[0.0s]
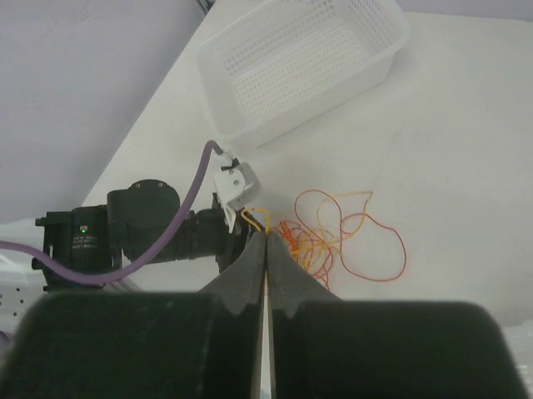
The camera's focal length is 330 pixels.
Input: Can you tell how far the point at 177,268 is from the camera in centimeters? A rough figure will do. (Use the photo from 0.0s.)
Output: 60 cm.
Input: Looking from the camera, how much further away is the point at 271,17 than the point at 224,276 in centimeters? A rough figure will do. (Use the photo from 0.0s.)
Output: 56 cm.
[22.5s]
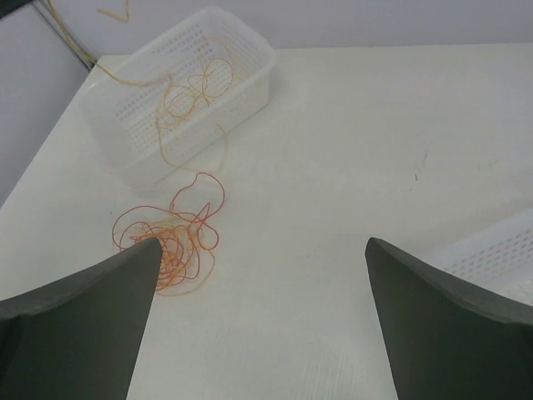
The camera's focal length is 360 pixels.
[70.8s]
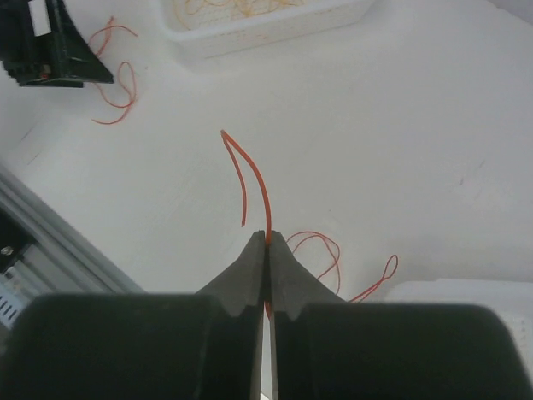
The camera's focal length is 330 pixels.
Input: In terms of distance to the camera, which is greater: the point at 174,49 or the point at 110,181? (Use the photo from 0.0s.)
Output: The point at 174,49.
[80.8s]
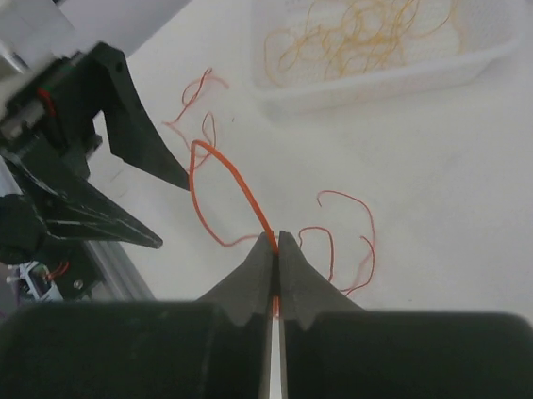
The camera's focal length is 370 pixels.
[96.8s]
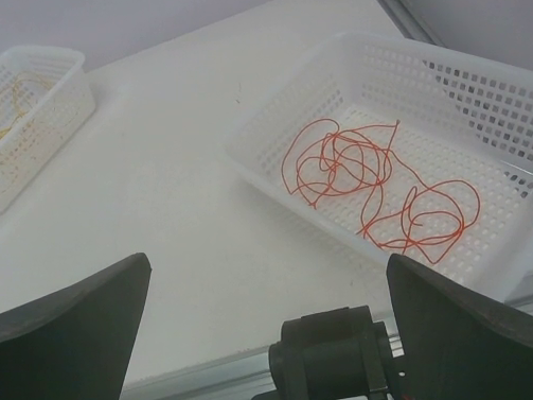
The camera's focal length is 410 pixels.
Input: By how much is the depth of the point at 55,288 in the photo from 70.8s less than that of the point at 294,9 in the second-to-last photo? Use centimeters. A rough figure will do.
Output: 12 cm.
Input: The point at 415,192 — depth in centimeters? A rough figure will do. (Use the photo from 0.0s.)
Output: 50 cm.
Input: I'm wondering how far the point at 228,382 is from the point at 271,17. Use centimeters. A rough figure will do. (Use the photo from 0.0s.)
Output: 72 cm.
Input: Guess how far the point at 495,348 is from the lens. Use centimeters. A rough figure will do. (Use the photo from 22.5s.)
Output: 7 cm.
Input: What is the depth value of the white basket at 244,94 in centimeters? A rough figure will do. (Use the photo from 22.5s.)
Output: 60 cm.
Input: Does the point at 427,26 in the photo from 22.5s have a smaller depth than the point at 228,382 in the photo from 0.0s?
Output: No.
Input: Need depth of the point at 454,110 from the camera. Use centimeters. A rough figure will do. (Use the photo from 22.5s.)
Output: 59 cm.
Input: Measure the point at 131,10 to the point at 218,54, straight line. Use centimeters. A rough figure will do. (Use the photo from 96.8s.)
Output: 21 cm.
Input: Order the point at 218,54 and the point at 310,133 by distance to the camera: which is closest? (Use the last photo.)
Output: The point at 310,133.
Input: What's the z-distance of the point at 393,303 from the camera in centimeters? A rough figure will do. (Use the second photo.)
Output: 12 cm.
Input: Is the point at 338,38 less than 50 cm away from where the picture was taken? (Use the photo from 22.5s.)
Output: No.
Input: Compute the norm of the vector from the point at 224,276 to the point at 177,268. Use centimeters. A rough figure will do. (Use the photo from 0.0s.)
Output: 54 cm.
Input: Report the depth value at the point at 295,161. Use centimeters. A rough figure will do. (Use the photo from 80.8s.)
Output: 55 cm.
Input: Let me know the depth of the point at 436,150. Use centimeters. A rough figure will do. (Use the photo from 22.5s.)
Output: 56 cm.
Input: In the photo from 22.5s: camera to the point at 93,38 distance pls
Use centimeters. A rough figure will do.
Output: 89 cm.
